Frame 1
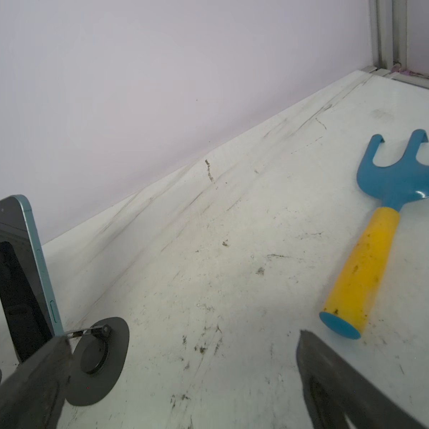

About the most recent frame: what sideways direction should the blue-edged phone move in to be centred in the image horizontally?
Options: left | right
right
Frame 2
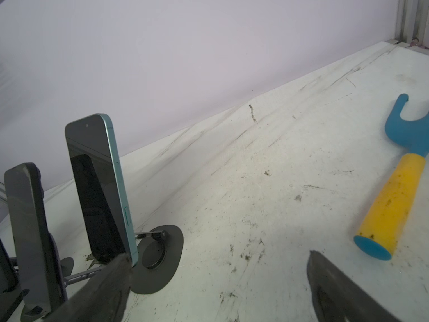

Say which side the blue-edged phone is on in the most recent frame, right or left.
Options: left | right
left
